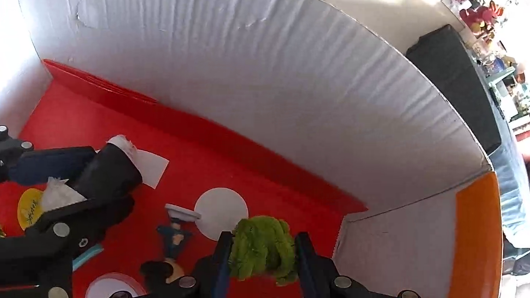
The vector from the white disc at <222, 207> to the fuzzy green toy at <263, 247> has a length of 4 centimetres.
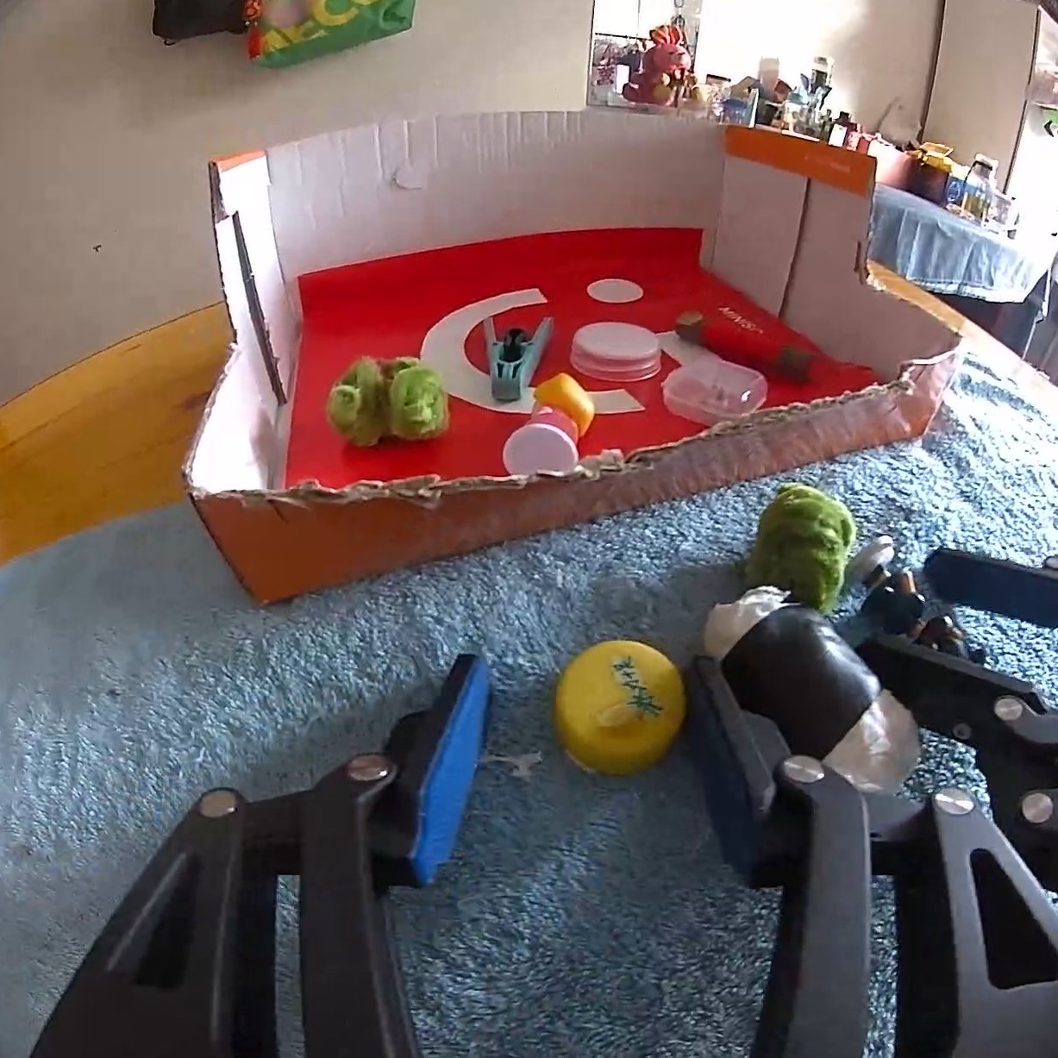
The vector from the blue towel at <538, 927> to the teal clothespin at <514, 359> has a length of 20 centimetres.
